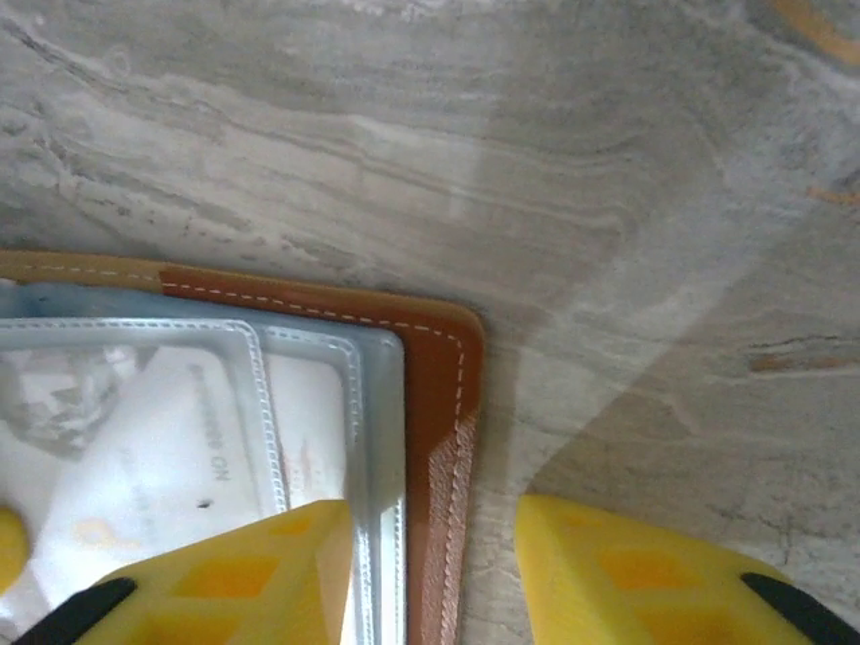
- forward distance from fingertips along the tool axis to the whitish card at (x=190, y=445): 7 millimeters.
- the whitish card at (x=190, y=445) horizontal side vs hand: Left.
